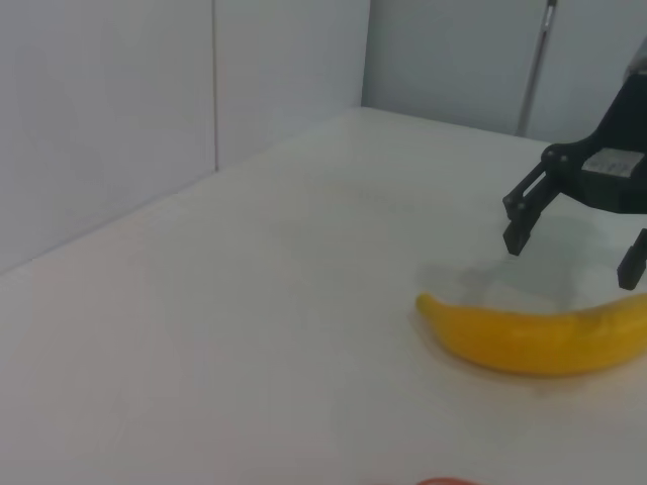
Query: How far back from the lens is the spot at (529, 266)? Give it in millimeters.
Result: 516 millimeters.
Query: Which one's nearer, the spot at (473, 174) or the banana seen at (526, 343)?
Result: The banana seen at (526, 343).
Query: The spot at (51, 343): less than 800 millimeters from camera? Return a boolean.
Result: True
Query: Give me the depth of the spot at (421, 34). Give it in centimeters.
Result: 85.2 centimeters.
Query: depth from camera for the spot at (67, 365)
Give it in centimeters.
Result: 37.7 centimeters.
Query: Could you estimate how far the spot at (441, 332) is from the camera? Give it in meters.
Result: 0.412 meters.
